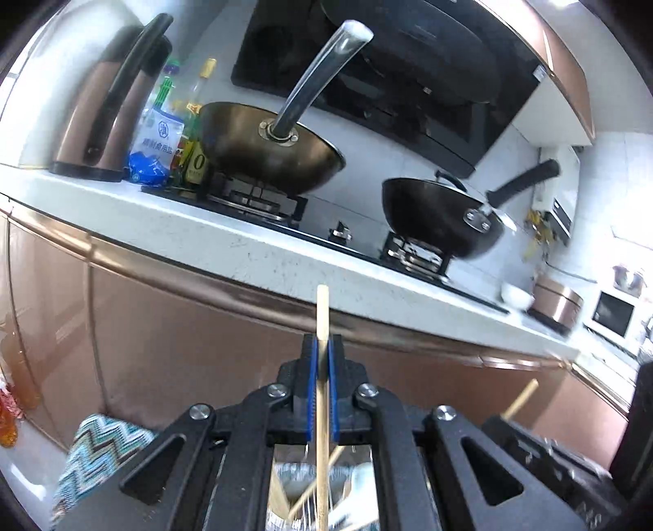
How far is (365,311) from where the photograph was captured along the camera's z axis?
0.253 meters

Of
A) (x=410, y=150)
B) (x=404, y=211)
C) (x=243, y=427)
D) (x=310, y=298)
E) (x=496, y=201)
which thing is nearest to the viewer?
(x=243, y=427)

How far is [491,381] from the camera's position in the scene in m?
0.358

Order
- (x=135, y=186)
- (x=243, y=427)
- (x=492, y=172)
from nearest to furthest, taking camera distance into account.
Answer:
(x=243, y=427)
(x=135, y=186)
(x=492, y=172)

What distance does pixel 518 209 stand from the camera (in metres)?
0.918

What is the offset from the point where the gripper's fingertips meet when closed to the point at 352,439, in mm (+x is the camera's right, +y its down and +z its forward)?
(9, 17, -64)

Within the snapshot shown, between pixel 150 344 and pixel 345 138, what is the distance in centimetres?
77.9

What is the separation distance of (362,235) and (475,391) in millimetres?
612

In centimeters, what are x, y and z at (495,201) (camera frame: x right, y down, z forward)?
(30.6, -13.0, 35.6)

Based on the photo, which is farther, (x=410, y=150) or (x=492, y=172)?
(x=492, y=172)

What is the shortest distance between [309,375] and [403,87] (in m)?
0.804

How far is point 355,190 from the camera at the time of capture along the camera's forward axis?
0.792m

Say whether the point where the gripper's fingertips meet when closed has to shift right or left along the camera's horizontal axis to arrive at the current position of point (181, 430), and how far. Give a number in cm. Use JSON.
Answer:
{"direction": "left", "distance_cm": 4.3}

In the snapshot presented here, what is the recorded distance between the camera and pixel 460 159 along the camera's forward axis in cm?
73.1

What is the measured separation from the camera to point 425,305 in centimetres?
26.3

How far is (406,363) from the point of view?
0.970ft

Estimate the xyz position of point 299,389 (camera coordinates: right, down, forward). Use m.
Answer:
(-0.008, 0.040, 0.081)

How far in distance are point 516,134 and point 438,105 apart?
652 millimetres

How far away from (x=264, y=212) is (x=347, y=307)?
0.308 meters

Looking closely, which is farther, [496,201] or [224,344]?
[496,201]

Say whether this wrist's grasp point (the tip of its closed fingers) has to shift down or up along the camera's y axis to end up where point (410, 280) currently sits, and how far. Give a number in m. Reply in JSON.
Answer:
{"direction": "up", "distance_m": 0.028}

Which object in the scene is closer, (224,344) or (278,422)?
(278,422)

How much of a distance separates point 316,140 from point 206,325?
0.315 meters

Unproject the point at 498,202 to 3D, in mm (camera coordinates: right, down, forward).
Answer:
(310, -128, 351)

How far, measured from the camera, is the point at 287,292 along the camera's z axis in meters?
0.234

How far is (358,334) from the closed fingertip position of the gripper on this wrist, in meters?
0.145

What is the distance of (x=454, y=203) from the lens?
40.9 centimetres
